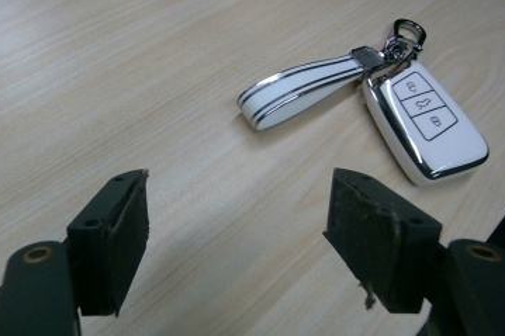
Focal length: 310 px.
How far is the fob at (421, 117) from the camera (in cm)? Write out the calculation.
True size ≈ 5.7 cm
Opposite edges: (395, 76), (456, 174)
Size in the image = sqrt((456 - 395)^2 + (174 - 76)^2) = 115 px
Distance from the camera = focal length * true size / size in the image = 310 * 5.7 / 115 = 15.4 cm
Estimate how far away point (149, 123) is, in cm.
15.4
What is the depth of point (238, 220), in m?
0.135
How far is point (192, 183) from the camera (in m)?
0.141
